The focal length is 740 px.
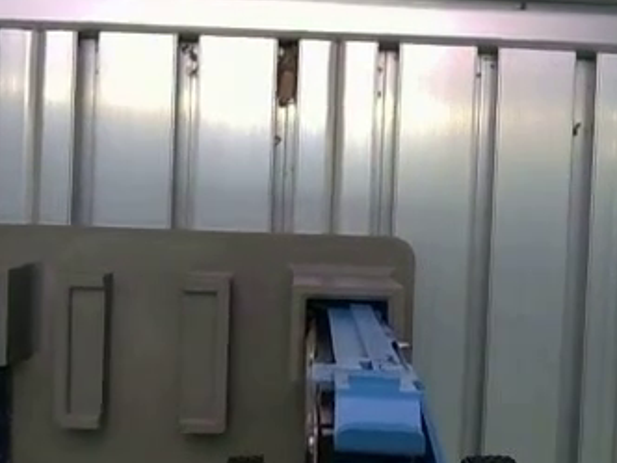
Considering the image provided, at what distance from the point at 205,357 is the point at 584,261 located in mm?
155

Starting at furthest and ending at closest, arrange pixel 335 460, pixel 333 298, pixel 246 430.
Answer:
1. pixel 246 430
2. pixel 333 298
3. pixel 335 460

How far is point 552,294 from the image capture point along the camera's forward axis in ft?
0.967

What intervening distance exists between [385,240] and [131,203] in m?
0.101

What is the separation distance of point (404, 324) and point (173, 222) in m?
0.099

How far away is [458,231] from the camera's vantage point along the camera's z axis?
29.3 centimetres

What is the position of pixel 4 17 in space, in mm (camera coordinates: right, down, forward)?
(-120, -85, 289)

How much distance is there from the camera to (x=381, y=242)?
287 mm

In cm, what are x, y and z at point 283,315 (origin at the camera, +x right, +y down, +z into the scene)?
(-1.0, 3.2, 28.6)

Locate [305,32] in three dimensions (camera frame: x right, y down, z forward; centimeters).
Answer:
(-0.1, -7.9, 28.9)

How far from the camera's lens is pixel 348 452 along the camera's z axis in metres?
0.141

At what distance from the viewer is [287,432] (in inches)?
11.35

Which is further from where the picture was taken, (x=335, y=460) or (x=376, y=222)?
(x=376, y=222)

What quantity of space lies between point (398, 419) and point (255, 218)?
166 mm

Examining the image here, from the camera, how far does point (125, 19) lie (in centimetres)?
29.0

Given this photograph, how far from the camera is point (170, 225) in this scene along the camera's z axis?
29.2 cm

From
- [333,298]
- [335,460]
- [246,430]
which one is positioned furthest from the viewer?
[246,430]

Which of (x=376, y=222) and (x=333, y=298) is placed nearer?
(x=333, y=298)

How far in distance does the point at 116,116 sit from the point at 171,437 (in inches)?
5.02

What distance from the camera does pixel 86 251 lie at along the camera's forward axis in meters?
0.285

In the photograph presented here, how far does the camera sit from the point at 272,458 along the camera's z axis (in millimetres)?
289

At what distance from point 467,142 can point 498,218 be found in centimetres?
3.3

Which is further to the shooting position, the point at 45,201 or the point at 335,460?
the point at 45,201
